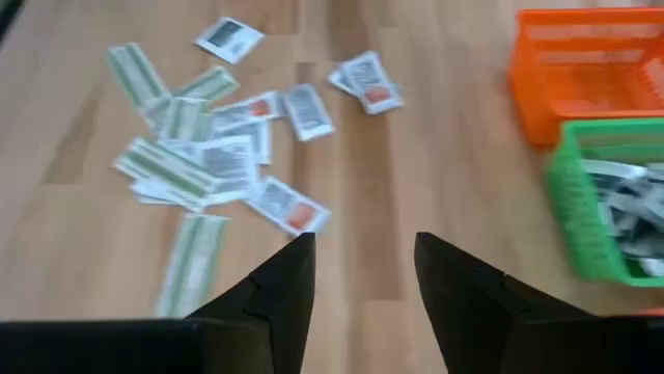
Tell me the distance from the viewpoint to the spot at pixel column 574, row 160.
In this image, the depth of the spot at pixel column 574, row 160 is roughly 0.226 m.

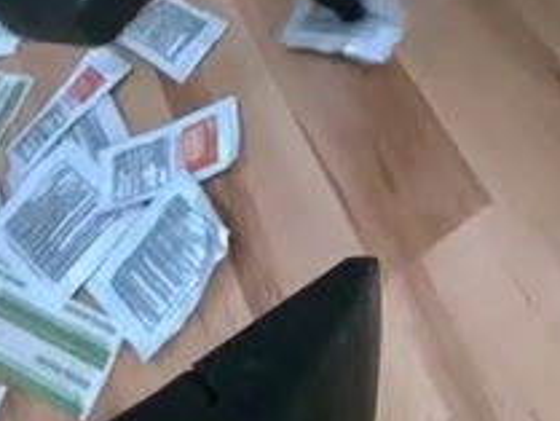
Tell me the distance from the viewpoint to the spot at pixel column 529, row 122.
In this image, the depth of the spot at pixel column 529, row 122 is roughly 0.268 m.

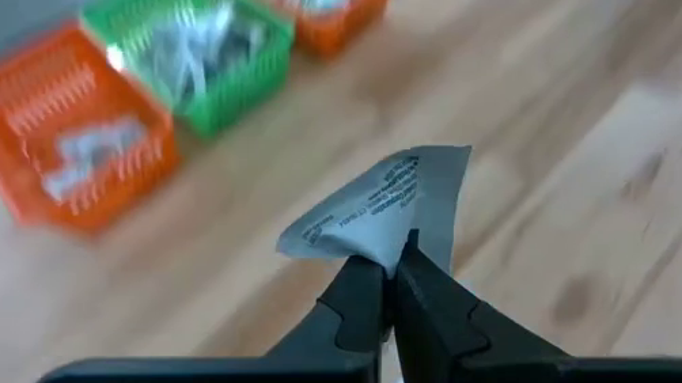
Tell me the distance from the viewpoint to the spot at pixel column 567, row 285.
In this image, the depth of the spot at pixel column 567, row 285 is roughly 0.283 m.

